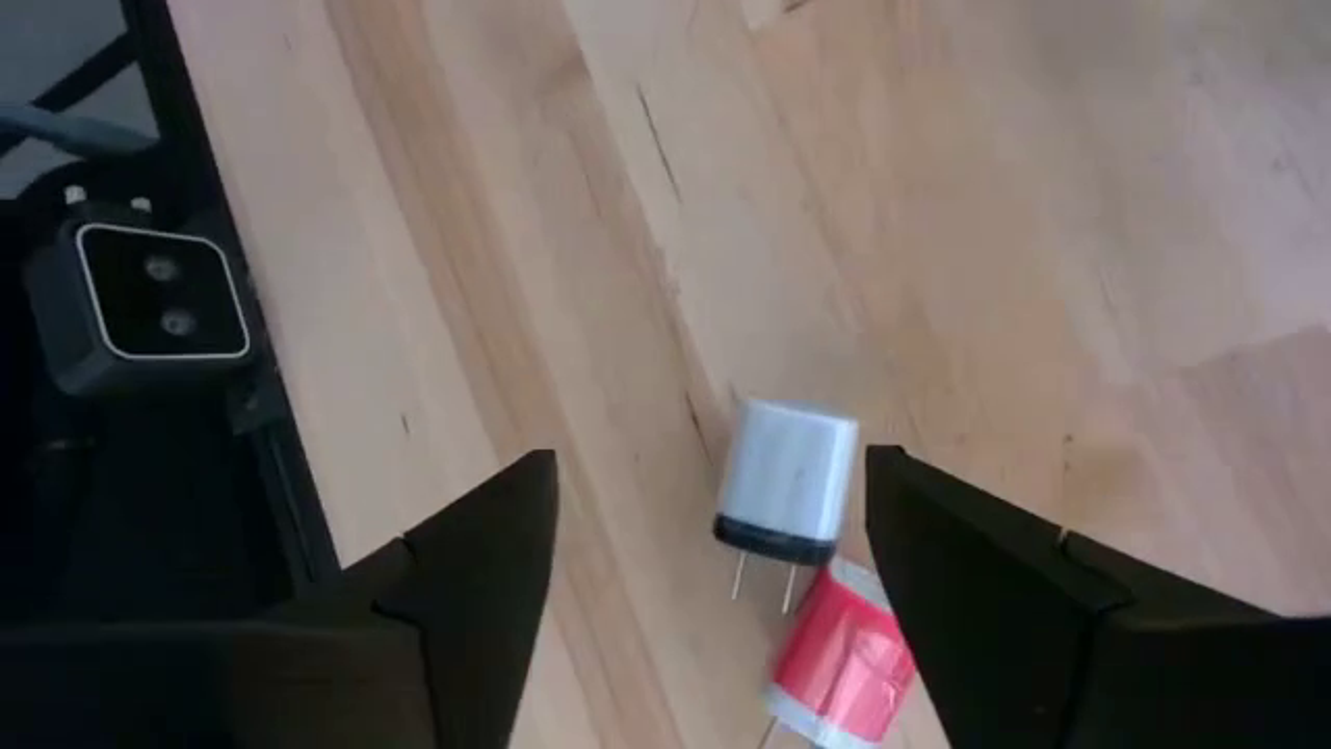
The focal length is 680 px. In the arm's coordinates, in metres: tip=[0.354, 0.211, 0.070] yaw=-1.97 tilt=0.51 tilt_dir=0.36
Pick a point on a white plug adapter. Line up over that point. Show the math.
White plug adapter: at (787, 483)
Spot straight below the gripper: (791, 447)
Error right in the image: about -0.001 m
Error up in the image: about -0.009 m
Image right, in the arm's axes = (cos(yaw), sin(yaw)) = (cos(-1.97), sin(-1.97)) = (-0.389, -0.921)
Image up, in the arm's axes = (-sin(yaw), cos(yaw)) = (0.921, -0.389)
Move = error right * image right + error up * image up = -0.001 * (-0.389, -0.921) + (-0.009) * (0.921, -0.389) = (-0.008, 0.004) m
Goal = tip + move = (0.354, 0.211) + (-0.008, 0.004) = (0.346, 0.215) m
Length of the move = sqrt((-0.008)^2 + 0.004^2) = 0.009 m
Lined up before moving (within 0.02 m)? 0.009 < 0.02, so yes
